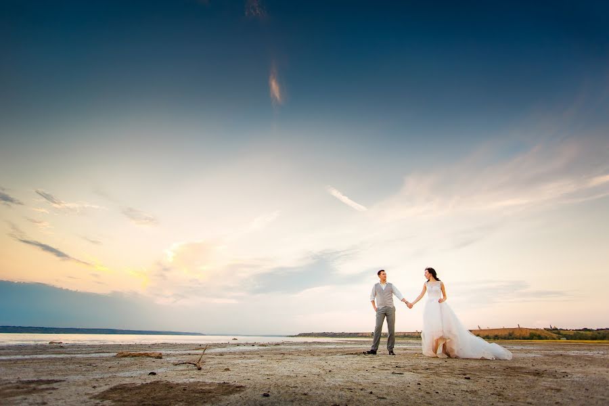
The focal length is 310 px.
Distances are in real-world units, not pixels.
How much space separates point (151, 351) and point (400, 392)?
12592 mm

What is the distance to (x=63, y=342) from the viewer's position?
19.7 metres

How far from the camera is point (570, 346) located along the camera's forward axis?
17.1 m

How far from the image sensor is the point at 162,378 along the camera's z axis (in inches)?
225

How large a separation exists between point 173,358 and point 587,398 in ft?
33.4

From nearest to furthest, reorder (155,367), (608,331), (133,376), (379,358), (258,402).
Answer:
(258,402), (133,376), (155,367), (379,358), (608,331)

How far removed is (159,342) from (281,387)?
23.1 m

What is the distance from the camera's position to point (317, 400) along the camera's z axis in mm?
3990

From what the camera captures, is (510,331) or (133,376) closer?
(133,376)

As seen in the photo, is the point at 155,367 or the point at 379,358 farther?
the point at 379,358

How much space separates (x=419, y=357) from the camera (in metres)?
9.93

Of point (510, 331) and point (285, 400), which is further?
point (510, 331)

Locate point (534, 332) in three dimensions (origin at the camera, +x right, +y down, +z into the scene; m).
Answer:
(21.43, 12.09, 28.56)

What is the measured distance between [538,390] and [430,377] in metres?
1.71

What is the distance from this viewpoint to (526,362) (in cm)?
860

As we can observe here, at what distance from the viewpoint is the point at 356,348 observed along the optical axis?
1669cm

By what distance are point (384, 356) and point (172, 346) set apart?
1372 centimetres

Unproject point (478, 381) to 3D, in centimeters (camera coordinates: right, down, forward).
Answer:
(313, 321, 552)

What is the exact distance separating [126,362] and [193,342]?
20.2 m

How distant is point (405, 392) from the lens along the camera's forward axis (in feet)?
14.9

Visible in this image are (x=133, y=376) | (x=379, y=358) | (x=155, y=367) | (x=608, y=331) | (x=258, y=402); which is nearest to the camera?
(x=258, y=402)

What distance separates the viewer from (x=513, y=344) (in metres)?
21.6

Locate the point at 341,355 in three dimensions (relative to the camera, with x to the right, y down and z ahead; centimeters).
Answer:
(131, 543, 1089)
